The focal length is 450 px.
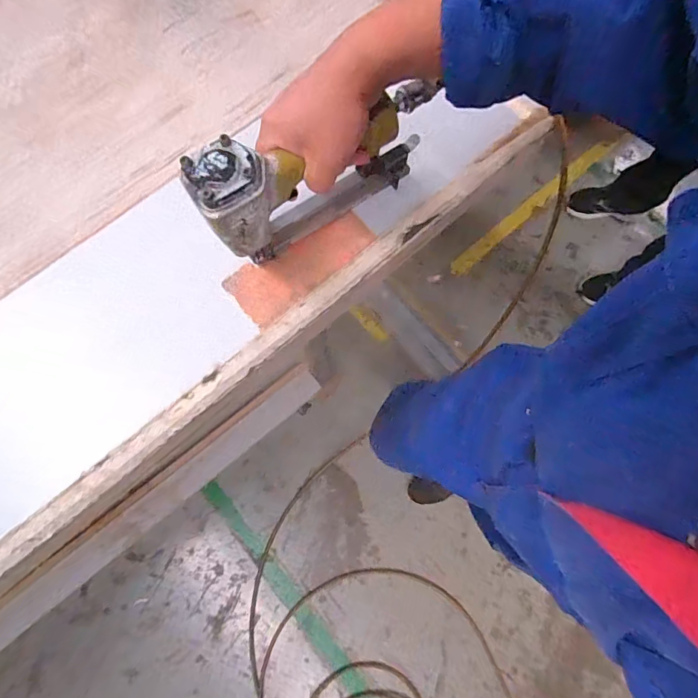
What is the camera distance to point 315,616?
1.24 meters

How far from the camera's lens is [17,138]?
597mm

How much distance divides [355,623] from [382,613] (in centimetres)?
7.7

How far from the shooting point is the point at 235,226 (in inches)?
15.23

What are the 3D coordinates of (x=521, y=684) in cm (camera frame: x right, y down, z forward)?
(45.4, 88.3, 119.4)

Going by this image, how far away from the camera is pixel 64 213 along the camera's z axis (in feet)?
1.87

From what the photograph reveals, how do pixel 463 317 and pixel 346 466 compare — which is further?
pixel 463 317

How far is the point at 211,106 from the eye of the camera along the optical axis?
0.61 m

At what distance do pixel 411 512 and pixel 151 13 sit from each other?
1.22 m

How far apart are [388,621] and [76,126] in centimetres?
129.3

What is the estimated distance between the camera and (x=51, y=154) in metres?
0.60

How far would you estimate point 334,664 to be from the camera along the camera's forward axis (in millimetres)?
1215

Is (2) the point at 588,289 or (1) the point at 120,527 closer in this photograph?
(1) the point at 120,527

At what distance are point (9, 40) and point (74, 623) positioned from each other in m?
1.36

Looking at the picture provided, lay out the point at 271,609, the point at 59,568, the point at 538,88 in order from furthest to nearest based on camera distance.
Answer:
the point at 271,609
the point at 59,568
the point at 538,88

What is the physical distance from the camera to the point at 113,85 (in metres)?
0.62

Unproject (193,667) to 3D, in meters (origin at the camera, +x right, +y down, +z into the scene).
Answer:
(-0.415, 0.847, 1.207)

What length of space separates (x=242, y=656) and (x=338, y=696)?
27.3 cm

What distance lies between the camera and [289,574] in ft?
4.11

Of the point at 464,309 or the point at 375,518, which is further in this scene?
the point at 464,309

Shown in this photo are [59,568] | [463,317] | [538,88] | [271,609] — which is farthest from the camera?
[463,317]

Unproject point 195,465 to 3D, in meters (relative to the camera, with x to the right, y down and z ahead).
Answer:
(-0.343, 0.260, 1.012)

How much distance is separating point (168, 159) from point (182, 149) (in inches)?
0.93
